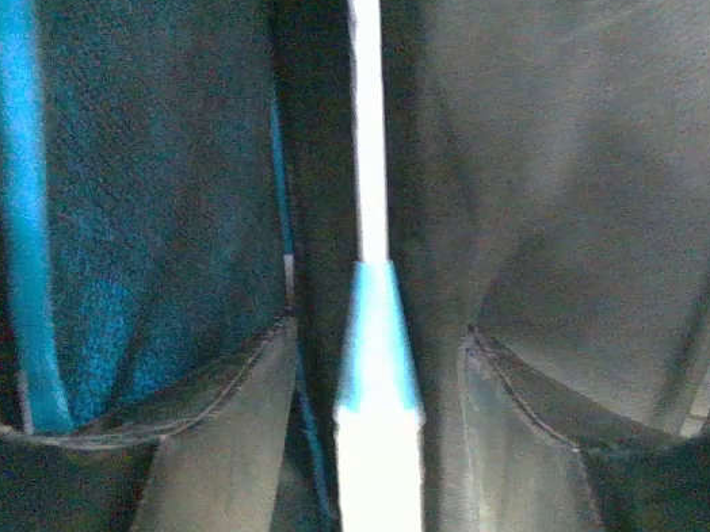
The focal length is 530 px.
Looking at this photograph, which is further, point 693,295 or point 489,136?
point 489,136

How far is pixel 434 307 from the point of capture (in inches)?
6.28

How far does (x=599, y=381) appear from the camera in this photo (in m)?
0.138

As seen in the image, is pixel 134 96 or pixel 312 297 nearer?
pixel 134 96

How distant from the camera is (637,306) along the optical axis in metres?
0.126

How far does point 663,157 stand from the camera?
115 mm

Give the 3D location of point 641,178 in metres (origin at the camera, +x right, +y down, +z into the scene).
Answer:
(0.067, -0.021, 0.120)

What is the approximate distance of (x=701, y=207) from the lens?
4.39 inches

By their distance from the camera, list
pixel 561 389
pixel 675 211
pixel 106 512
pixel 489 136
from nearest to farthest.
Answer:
pixel 106 512, pixel 561 389, pixel 675 211, pixel 489 136

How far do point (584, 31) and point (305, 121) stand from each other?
3.05 inches

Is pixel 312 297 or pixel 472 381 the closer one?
pixel 472 381

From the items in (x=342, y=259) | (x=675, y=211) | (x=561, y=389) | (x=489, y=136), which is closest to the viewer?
(x=561, y=389)

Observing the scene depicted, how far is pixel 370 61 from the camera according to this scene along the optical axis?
5.58 inches

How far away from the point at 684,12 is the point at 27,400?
0.143 metres

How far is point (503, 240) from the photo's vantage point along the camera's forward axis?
0.484 feet

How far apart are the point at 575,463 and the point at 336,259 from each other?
0.361 feet

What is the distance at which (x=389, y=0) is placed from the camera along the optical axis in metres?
0.136

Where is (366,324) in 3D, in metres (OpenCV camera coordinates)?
(0.003, 0.016, 0.149)

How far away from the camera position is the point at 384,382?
148 millimetres

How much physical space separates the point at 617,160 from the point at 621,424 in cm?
7.1

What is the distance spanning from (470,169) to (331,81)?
0.152 feet

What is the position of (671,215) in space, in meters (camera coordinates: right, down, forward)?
(0.072, -0.011, 0.116)
